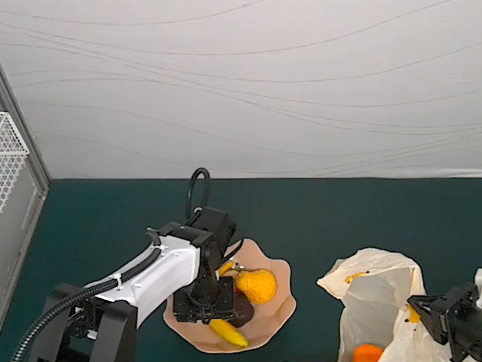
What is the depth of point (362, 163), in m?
1.25
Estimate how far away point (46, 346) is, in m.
0.52
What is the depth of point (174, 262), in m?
0.65
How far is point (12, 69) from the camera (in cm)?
104.5
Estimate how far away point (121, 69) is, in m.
1.05
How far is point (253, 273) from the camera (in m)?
0.98
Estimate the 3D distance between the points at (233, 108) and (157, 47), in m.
0.20
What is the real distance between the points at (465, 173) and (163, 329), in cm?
83.1
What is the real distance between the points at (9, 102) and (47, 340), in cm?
74.1
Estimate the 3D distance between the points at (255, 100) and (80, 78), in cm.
36.1
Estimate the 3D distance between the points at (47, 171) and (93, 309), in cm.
81.4
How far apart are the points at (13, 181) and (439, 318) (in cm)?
64.9
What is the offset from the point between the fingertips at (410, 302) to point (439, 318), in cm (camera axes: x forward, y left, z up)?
-9.9, -1.1, -0.7
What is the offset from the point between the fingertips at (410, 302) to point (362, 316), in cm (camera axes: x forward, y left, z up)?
19.5, 4.0, -5.5
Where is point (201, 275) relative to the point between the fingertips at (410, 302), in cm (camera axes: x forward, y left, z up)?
-6.5, 30.9, 4.6
